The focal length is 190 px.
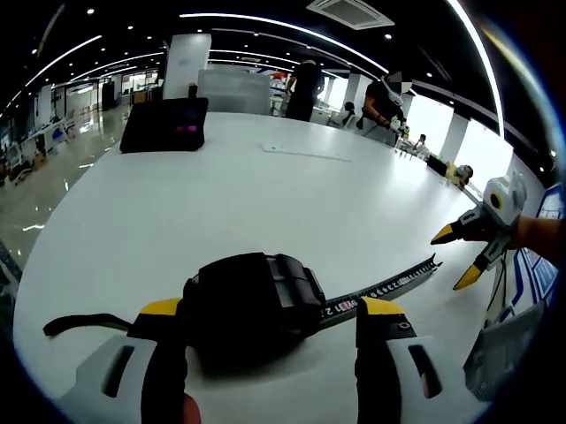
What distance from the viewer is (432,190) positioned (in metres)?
0.652

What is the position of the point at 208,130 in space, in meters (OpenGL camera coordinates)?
(-0.242, 0.292, -0.572)

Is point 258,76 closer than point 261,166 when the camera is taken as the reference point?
No

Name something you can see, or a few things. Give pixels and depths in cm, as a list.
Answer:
- case (253, 301): 7.5 cm

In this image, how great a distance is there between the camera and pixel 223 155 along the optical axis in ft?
1.343

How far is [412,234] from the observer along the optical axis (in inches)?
12.08

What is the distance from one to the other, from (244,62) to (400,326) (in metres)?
6.746

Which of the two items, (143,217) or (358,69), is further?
(358,69)

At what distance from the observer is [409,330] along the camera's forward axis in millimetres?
61

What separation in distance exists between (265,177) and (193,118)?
0.796ft

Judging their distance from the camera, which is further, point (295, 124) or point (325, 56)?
point (325, 56)

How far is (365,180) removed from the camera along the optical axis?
47.0cm

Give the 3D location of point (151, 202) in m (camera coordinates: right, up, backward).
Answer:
(-0.191, 0.018, -0.237)

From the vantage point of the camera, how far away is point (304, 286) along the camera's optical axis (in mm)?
88

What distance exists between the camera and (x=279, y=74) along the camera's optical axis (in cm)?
478.8

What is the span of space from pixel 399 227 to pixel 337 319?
25.7 centimetres

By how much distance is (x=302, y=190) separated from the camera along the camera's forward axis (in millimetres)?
345

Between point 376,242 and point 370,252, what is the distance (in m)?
0.031
